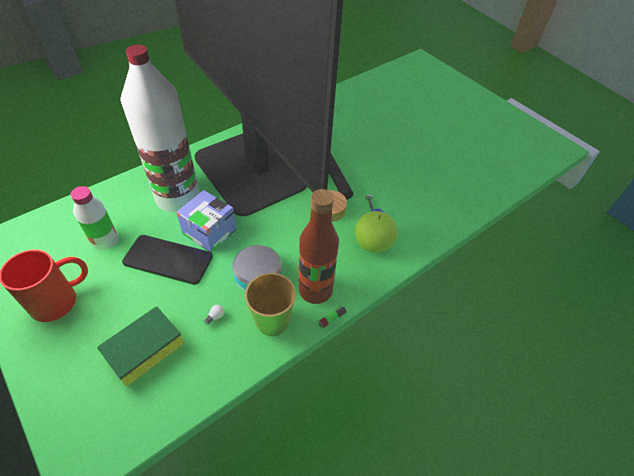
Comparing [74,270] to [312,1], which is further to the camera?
[74,270]

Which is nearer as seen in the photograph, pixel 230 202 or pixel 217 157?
pixel 230 202

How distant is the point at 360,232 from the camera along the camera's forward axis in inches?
32.10

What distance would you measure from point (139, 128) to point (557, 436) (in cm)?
163.6

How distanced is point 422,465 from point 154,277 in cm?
116.0

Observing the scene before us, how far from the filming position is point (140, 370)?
67.8 centimetres

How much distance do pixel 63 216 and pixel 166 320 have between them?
1.130ft

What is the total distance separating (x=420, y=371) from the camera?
5.576 feet

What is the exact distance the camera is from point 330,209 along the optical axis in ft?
2.04

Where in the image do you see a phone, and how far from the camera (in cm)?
(168, 259), 81.3 cm

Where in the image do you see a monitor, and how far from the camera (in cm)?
(269, 91), 71.7 cm

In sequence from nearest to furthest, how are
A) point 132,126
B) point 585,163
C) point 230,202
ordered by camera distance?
point 132,126 < point 230,202 < point 585,163

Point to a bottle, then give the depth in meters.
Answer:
(158, 132), 0.744 meters

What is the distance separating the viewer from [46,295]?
69.4 centimetres

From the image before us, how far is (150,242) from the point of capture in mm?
835

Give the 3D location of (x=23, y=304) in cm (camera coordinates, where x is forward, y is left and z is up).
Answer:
(69.5, 44.6, -10.1)

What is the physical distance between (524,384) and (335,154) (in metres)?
1.22

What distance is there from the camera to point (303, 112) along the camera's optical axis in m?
0.65

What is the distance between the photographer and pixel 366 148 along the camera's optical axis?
103.5 cm

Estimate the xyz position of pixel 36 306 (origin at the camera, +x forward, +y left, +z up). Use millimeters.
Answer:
(700, 430, -105)
